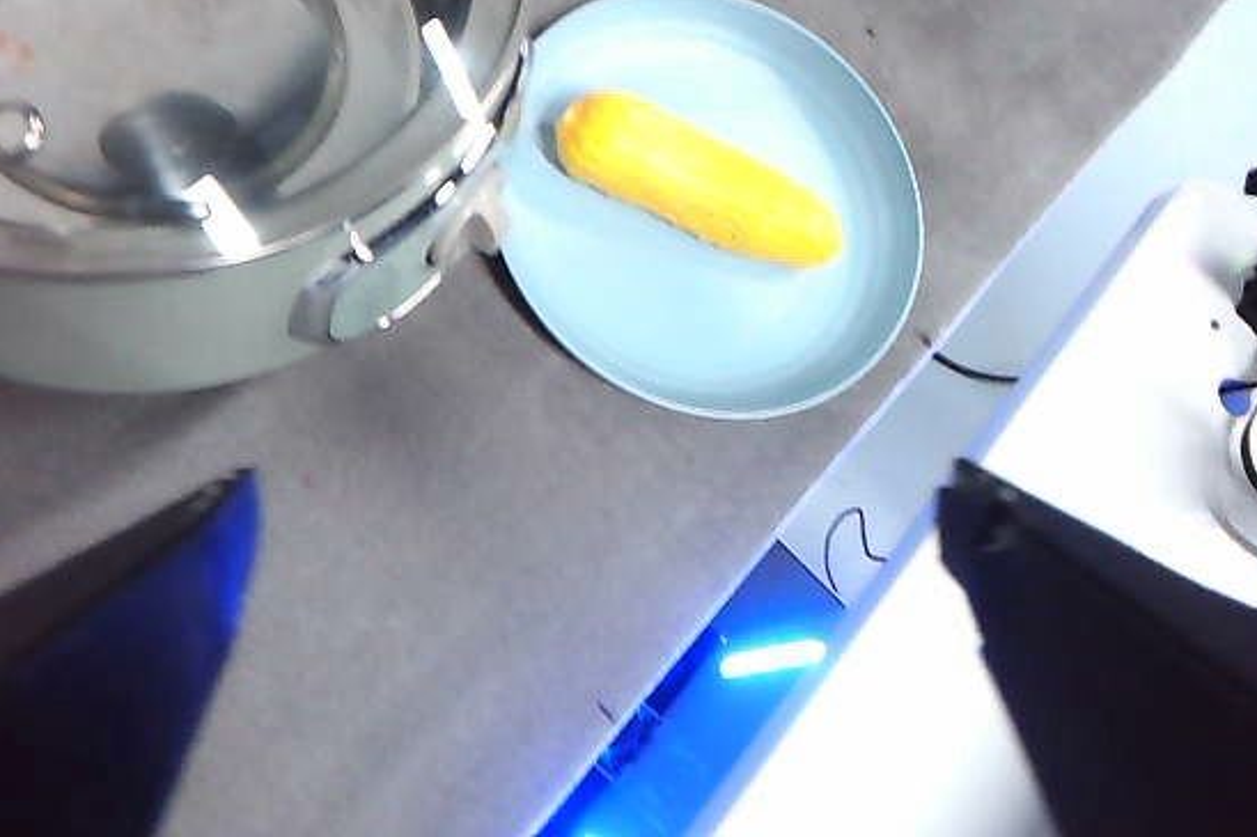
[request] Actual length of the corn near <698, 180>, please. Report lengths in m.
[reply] 0.134 metres
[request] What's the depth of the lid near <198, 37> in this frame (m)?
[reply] 0.381 metres
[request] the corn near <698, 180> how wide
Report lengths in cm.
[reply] 4.2 centimetres
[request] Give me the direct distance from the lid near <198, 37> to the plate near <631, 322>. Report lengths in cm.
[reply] 19.8 centimetres
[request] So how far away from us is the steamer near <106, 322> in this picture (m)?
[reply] 0.281 metres
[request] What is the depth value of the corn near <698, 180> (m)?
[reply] 0.428 metres
